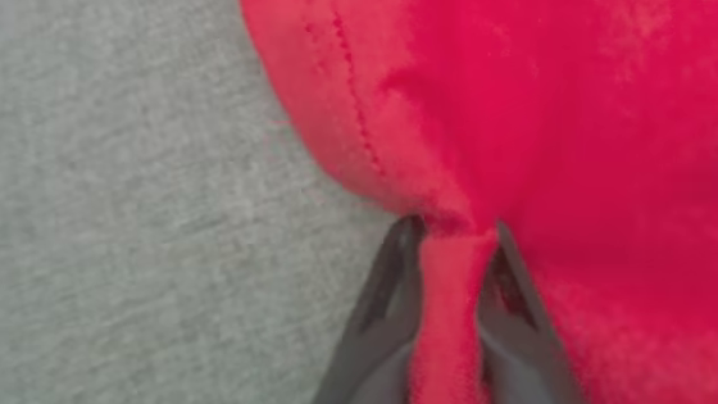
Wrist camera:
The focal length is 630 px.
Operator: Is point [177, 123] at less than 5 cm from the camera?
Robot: nope
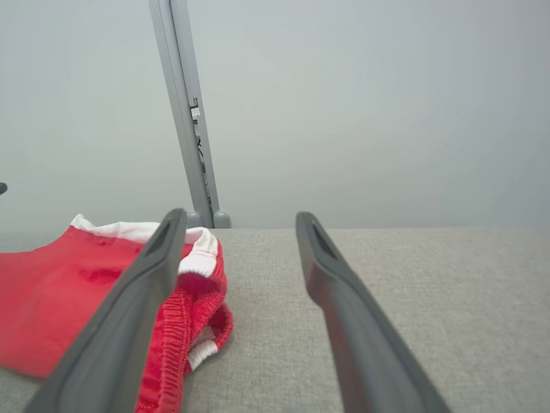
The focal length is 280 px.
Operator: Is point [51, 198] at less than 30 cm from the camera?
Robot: nope
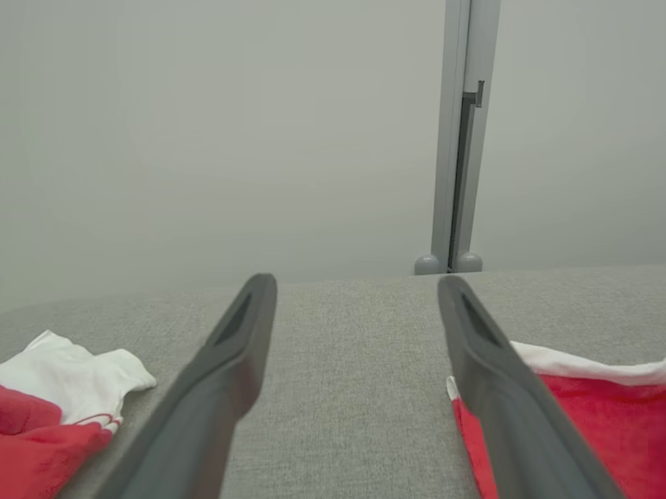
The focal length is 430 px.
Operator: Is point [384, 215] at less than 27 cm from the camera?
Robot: nope
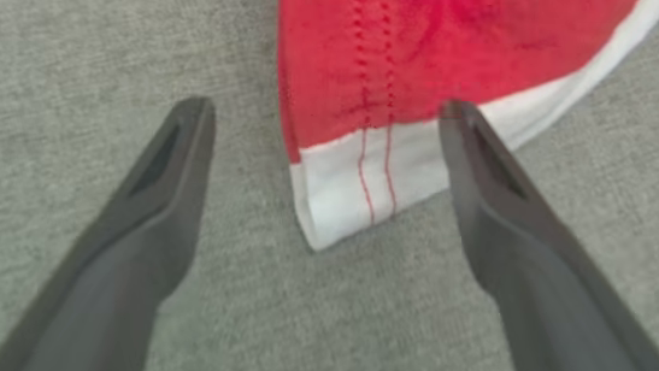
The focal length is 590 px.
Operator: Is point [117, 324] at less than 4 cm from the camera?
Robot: nope
